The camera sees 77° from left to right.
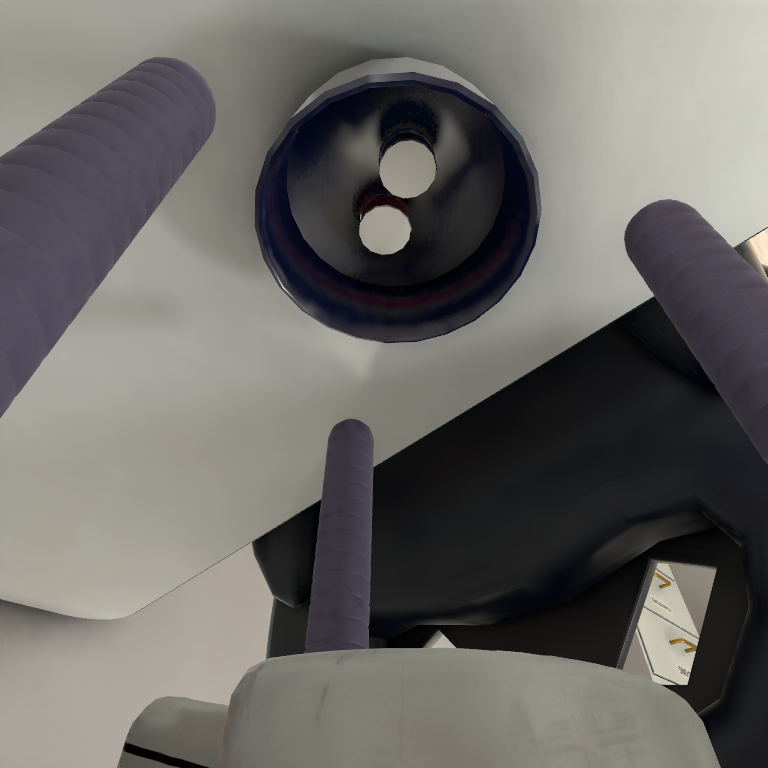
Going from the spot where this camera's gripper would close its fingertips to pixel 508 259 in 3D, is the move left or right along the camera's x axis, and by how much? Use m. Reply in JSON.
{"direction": "right", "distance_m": 0.040}

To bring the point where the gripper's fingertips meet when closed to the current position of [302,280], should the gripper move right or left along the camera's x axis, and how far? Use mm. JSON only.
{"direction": "left", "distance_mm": 35}

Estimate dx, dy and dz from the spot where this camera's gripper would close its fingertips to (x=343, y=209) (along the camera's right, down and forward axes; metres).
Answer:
(-0.020, -0.038, 0.052)

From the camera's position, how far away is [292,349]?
0.245 metres

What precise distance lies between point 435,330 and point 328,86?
88 mm

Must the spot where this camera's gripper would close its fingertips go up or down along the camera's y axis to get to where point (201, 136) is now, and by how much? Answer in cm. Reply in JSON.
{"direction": "up", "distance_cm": 1.8}

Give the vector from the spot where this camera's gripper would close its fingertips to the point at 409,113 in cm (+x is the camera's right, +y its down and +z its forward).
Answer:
(0.4, -6.3, 2.8)

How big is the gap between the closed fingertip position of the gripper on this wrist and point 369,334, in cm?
5.1

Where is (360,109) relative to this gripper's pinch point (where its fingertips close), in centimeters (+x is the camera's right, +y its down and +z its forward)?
(-1.2, -6.3, 2.6)

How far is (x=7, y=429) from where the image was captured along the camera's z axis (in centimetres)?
28.9

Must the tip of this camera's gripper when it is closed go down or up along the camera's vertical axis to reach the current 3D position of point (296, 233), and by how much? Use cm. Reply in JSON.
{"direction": "up", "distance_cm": 2.8}

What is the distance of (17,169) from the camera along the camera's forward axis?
55 millimetres

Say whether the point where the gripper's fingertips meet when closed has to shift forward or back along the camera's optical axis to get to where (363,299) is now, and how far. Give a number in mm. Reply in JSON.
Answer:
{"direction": "forward", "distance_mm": 61}

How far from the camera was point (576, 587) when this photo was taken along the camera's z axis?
29.3 cm

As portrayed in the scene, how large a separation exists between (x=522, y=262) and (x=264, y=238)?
3.41 inches

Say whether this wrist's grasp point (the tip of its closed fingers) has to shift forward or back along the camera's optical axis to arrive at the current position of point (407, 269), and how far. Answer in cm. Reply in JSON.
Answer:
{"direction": "forward", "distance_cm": 6.8}

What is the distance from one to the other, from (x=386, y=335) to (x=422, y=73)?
3.49 inches

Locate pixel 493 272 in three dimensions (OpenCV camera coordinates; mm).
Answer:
(41, -41, 179)

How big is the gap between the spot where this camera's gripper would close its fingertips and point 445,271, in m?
0.071

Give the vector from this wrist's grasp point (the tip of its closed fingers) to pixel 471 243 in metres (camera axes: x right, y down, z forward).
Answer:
(0.031, -0.027, 0.057)
